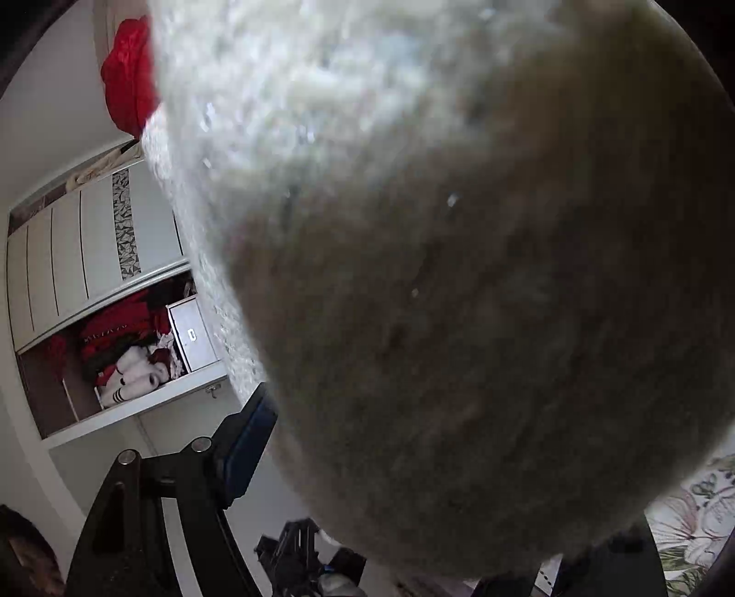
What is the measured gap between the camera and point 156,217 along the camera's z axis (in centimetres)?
133.1

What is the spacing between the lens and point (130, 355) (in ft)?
4.485

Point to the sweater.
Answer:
[414, 230]

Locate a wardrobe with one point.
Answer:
(92, 239)

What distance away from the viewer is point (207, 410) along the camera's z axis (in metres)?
1.794

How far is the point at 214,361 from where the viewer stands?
1669mm

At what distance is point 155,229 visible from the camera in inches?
52.38

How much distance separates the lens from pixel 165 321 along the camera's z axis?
1.503 meters

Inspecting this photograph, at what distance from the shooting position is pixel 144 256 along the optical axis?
1.309m

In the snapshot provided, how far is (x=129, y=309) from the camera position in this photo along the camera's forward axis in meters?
1.350

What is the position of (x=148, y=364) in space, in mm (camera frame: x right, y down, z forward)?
(-1505, 312, 1439)
